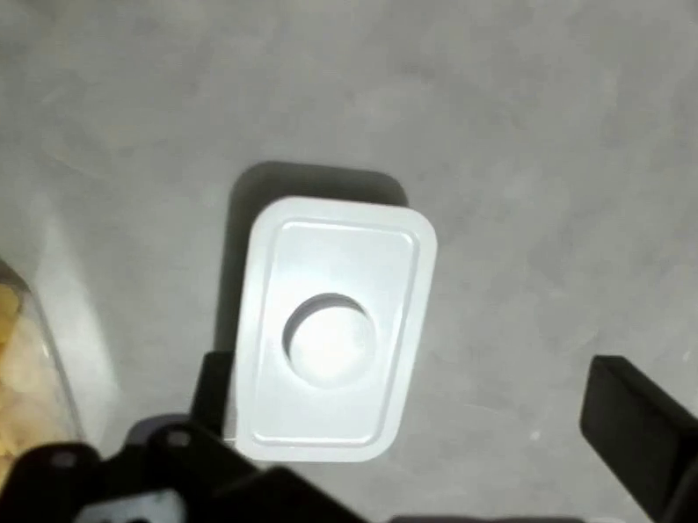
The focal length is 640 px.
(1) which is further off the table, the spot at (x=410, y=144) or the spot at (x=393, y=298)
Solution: spot at (x=393, y=298)
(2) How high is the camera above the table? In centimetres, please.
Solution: 35.3
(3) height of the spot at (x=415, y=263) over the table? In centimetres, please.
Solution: 3.2
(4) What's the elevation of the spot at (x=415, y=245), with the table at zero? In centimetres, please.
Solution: 3.1
